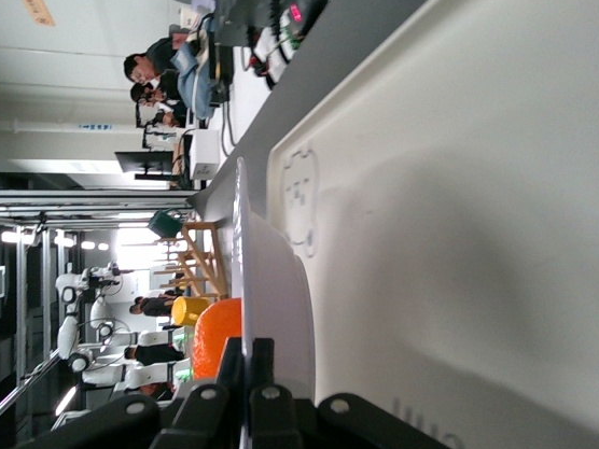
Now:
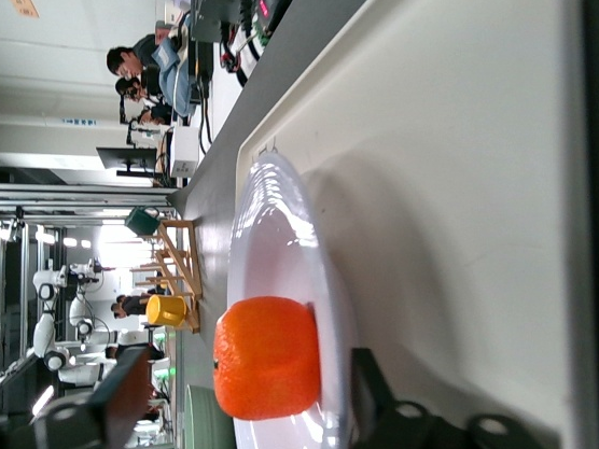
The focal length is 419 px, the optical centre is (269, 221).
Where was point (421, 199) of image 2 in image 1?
[483, 202]
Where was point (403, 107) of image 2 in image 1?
[460, 111]
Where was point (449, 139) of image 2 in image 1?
[514, 143]
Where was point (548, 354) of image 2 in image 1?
out of view
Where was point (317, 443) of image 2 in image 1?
hidden
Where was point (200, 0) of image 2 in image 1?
[228, 6]
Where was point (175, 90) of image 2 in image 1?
[194, 94]
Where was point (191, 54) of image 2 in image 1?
[211, 58]
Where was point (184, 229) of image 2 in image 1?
[206, 231]
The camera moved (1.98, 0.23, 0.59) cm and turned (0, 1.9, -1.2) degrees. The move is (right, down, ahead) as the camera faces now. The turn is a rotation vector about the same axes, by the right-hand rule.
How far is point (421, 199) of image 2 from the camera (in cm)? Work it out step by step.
In image 1: (483, 202)
Lens distortion: small
Without the rotation = (483, 202) rotated by (0, -1.9, 1.2) degrees = (466, 207)
Parallax in x = 466 − 421 = 45 px
Pixels from centre = 466 − 269 = 197 px
Depth = (focal length × move right − pixels from centre × move ahead) ÷ parallax = (419 × 1.98 − 197 × 0.59) ÷ 45 = (829.62 − 116.23) ÷ 45 = 713.39 ÷ 45 = 15.9 cm
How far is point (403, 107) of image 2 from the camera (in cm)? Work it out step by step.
In image 1: (460, 111)
Lens distortion: small
Without the rotation = (460, 111) rotated by (0, -1.9, 1.2) degrees = (446, 116)
Parallax in x = 446 − 403 = 43 px
Pixels from centre = 446 − 269 = 177 px
Depth = (focal length × move right − pixels from centre × move ahead) ÷ parallax = (419 × 1.98 − 177 × 0.59) ÷ 43 = (829.62 − 104.43) ÷ 43 = 725.19 ÷ 43 = 16.9 cm
